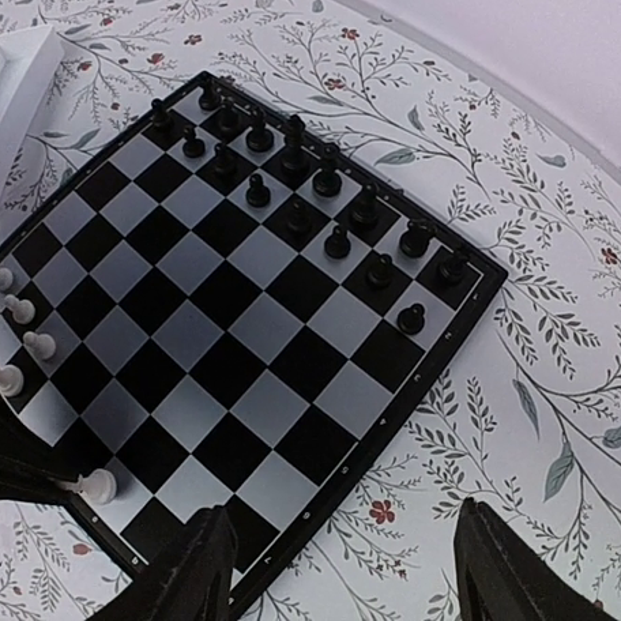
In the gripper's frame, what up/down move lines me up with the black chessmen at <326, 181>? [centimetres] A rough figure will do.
Up 3 centimetres
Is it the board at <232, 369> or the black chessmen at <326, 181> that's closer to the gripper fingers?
The board
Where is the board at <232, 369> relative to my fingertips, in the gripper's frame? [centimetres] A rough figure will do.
Left 6 centimetres, down 6 centimetres and forward 14 centimetres
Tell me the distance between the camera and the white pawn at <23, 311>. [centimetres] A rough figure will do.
24 centimetres
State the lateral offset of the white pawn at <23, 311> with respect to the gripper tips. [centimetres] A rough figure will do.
Left 19 centimetres
